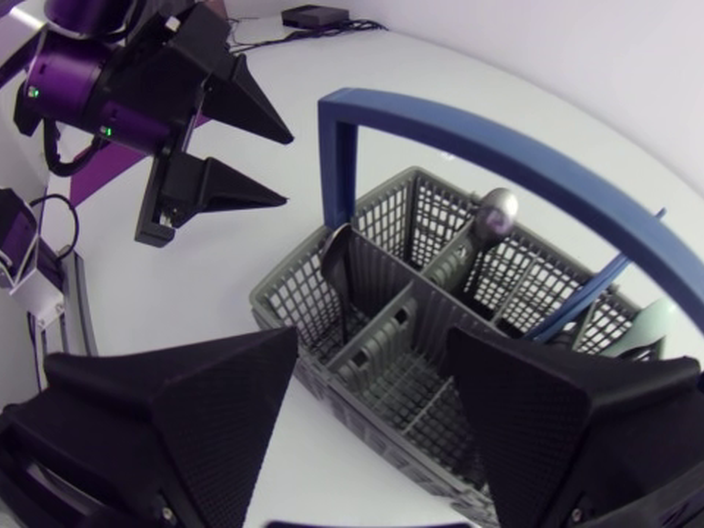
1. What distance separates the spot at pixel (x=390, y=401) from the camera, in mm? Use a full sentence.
Measured from the camera, the spot at pixel (x=390, y=401) is 252 mm away.
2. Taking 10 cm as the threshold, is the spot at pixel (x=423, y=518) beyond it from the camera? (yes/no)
Yes.
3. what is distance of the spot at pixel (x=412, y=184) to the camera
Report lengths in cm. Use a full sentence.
Measured from the camera, the spot at pixel (x=412, y=184) is 23.7 cm away.
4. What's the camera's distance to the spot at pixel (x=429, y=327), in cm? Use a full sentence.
In camera coordinates, the spot at pixel (x=429, y=327) has a depth of 22.4 cm.
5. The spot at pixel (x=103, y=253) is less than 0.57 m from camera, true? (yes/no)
Yes.
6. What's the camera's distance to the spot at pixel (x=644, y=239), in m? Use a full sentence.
Seen from the camera, the spot at pixel (x=644, y=239) lies at a depth of 0.064 m.
